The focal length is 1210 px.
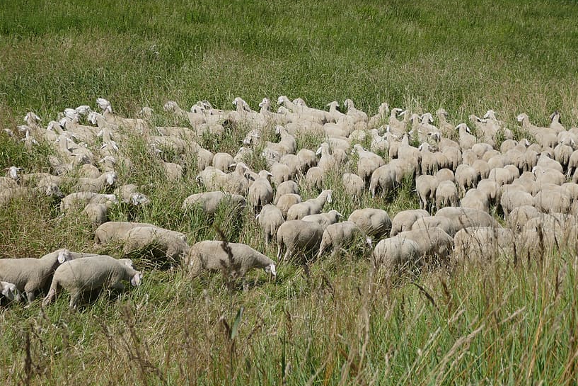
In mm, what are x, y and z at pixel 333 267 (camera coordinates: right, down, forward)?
(390, 650, 10633)

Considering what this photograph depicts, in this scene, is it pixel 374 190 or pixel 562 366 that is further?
pixel 374 190

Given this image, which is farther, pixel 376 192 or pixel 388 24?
pixel 388 24

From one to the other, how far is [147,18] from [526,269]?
2340 centimetres

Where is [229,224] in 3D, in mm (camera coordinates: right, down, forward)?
(-568, 298, 11613)

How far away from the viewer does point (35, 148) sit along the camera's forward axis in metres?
14.2

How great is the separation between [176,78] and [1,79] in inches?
123

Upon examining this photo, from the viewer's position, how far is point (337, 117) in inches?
753

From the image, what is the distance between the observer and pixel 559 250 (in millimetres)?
5960

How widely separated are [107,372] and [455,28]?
27.7 metres

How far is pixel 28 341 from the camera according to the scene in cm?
370

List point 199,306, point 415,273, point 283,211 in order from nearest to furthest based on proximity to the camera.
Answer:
1. point 199,306
2. point 415,273
3. point 283,211

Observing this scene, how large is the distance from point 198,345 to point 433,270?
4463 mm

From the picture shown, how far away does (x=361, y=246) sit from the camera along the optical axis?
11127 mm

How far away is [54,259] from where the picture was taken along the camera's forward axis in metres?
9.08

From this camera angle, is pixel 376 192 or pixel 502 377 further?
pixel 376 192

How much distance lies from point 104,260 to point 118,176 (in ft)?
14.6

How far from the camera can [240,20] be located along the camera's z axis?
1165 inches

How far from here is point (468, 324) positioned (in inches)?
219

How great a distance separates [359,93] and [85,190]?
1009 cm

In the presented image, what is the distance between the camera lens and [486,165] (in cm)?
1458

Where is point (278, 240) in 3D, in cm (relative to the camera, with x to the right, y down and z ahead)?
(-10, 42, 1087)

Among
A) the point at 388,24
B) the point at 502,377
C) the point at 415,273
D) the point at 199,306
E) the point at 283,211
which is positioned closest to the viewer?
the point at 502,377
